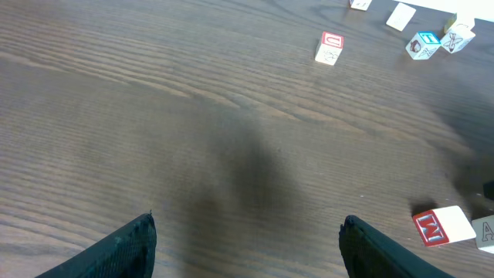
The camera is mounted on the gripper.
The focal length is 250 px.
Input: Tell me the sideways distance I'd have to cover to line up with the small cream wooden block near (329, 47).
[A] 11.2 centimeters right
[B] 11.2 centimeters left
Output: A
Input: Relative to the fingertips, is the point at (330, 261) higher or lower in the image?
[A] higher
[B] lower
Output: B
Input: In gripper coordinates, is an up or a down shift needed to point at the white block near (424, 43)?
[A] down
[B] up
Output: B
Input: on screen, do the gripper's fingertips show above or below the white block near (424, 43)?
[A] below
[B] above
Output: A
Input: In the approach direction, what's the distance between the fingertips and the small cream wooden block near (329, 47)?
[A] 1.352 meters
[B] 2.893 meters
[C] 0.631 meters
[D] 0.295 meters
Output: D
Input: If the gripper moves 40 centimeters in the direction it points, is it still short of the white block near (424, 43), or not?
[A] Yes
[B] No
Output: B
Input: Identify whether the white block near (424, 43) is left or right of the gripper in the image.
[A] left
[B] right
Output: B
